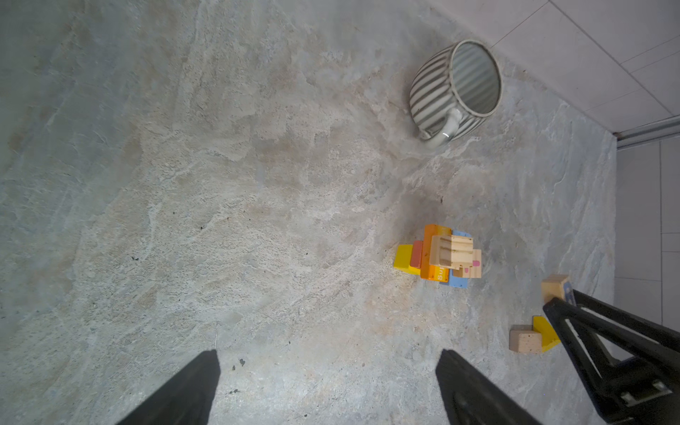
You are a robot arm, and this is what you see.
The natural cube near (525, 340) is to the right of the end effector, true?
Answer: yes
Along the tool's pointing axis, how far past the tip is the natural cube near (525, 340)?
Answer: Approximately 19.9 cm.
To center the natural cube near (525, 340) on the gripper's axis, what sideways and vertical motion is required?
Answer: Right by 31.9 cm and down by 23.5 cm.
